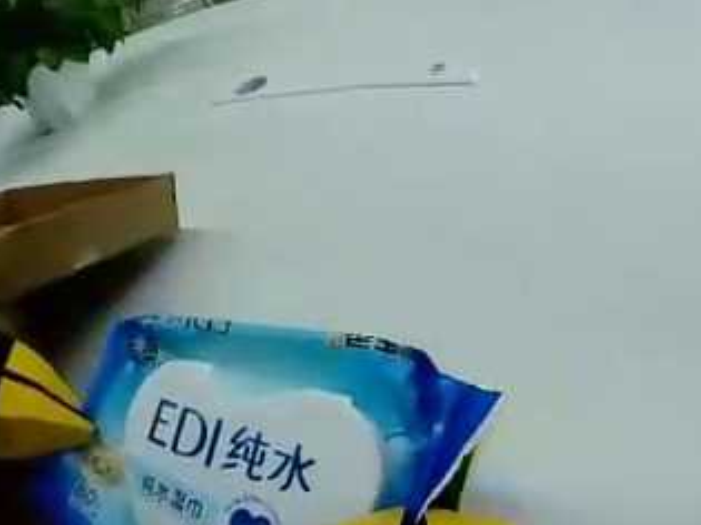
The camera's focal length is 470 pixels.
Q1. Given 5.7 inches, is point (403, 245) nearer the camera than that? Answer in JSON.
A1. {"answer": false}

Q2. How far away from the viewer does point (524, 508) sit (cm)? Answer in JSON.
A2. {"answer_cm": 14.6}

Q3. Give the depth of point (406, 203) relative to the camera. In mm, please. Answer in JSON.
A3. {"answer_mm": 284}

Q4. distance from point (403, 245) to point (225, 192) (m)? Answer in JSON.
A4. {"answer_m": 0.163}

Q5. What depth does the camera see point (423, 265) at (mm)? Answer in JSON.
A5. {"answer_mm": 244}

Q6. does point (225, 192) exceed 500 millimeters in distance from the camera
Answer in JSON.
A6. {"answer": false}

